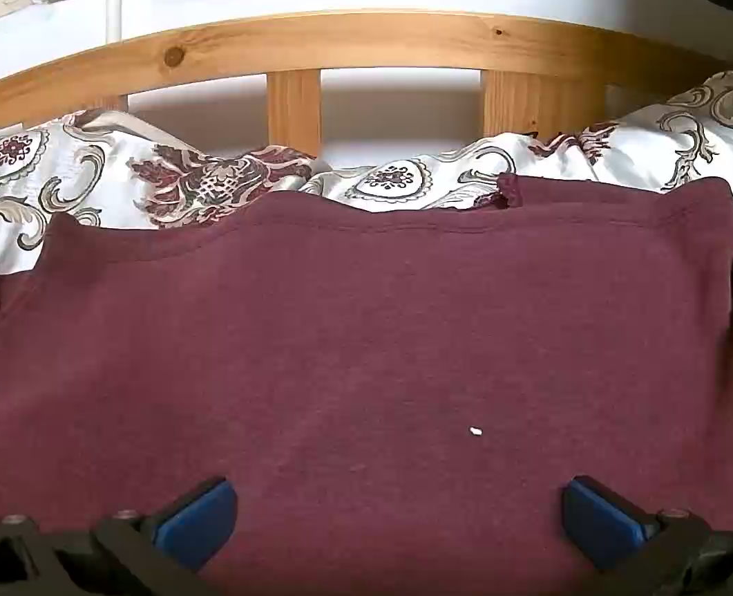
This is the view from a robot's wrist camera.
(1) Estimate, in the real 3D scene, the distance from the wooden bed rail at (366,43) to the surface at (246,242). Roughly is fine.
Solution: 0.25 meters
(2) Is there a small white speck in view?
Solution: Yes, on the maroon fabric.
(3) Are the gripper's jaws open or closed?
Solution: The gripper's jaws are open, with a wide gap between them.
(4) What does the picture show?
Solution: A maroon cloth is spread out in front of white patterned fabric and a curved wooden rail, with two blue-padded gripper fingers at the bottom.
